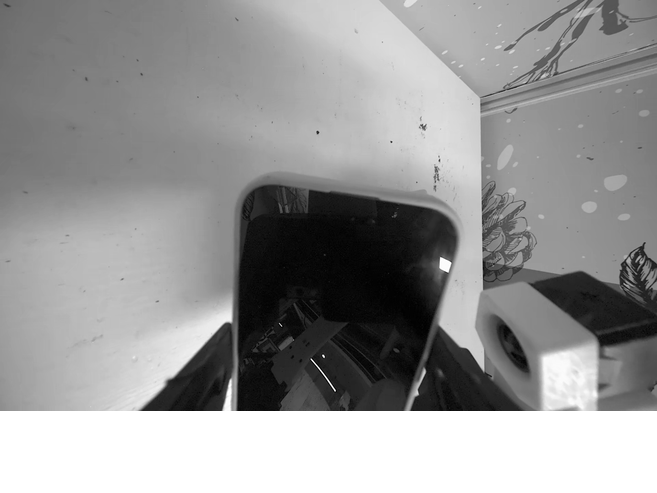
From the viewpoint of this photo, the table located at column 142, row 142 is 145 mm away.
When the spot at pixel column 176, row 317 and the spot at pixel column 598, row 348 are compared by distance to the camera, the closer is the spot at pixel column 598, row 348.
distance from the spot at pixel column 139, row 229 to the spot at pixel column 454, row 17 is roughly 507 mm
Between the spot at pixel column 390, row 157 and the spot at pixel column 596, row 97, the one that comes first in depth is the spot at pixel column 390, row 157.
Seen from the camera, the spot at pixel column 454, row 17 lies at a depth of 385 mm.
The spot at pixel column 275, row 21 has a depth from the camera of 211 mm.
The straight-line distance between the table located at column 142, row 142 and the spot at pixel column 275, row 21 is 152 mm.
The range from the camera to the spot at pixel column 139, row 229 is 143 mm.
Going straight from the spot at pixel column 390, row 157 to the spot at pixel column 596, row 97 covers 562 mm.
